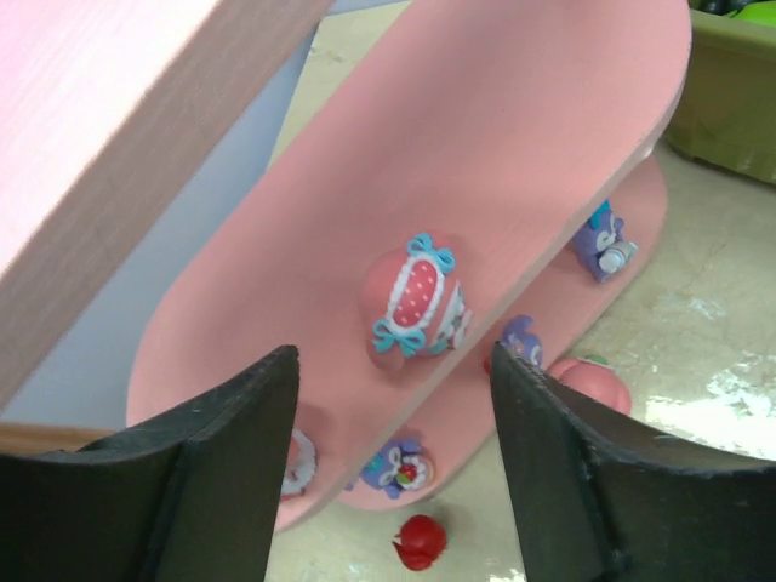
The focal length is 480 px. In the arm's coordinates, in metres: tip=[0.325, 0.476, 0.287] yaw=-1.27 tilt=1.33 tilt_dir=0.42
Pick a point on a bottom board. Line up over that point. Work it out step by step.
Bottom board: pixel (564, 302)
Going straight down, the gripper lands at: (467, 399)
Offset right in the picture ≈ 0.030 m
Offset up in the picture ≈ 0.102 m
Picture right, in the arm's axes = (cos(yaw), sin(yaw)) = (cos(-1.27), sin(-1.27)) = (0.296, -0.955)
Picture up, in the arm's axes = (-sin(yaw), cos(yaw)) = (0.955, 0.296)
Move = offset right × picture right + offset up × picture up = 0.030 × (0.296, -0.955) + 0.102 × (0.955, 0.296) = (0.106, 0.002) m
Goal = tip + move = (0.325, 0.476) + (0.106, 0.002) = (0.431, 0.478) m
Distance to move = √(0.106² + 0.002²) = 0.106 m
Lined up to begin with (within 0.02 m)? 0.106 ≥ 0.02, so no
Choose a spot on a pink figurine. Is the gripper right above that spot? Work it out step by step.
Pink figurine: pixel (416, 314)
Going straight down, the gripper lands at: (467, 399)
Offset right in the picture ≈ -0.001 m
Offset up in the picture ≈ 0.021 m
Picture right, in the arm's axes = (cos(yaw), sin(yaw)) = (cos(-1.27), sin(-1.27)) = (0.296, -0.955)
Picture up, in the arm's axes = (-sin(yaw), cos(yaw)) = (0.955, 0.296)
Move = offset right × picture right + offset up × picture up = -0.001 × (0.296, -0.955) + 0.021 × (0.955, 0.296) = (0.020, 0.007) m
Goal = tip + move = (0.325, 0.476) + (0.020, 0.007) = (0.345, 0.483) m
Distance to move = √(0.020² + 0.007²) = 0.021 m
Lined up (within 0.02 m)? 0.021 ≥ 0.02, so no
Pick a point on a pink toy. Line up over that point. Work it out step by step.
Pink toy: pixel (591, 376)
Going straight down, the gripper lands at: (467, 399)
Offset right in the picture ≈ 0.041 m
Offset up in the picture ≈ 0.042 m
Picture right, in the arm's axes = (cos(yaw), sin(yaw)) = (cos(-1.27), sin(-1.27)) = (0.296, -0.955)
Picture up, in the arm's axes = (-sin(yaw), cos(yaw)) = (0.955, 0.296)
Move = offset right × picture right + offset up × picture up = 0.041 × (0.296, -0.955) + 0.042 × (0.955, 0.296) = (0.052, -0.027) m
Goal = tip + move = (0.325, 0.476) + (0.052, -0.027) = (0.377, 0.449) m
Distance to move = √(0.052² + (-0.027)²) = 0.059 m
Lined up to begin with (within 0.02 m)? 0.059 ≥ 0.02, so no
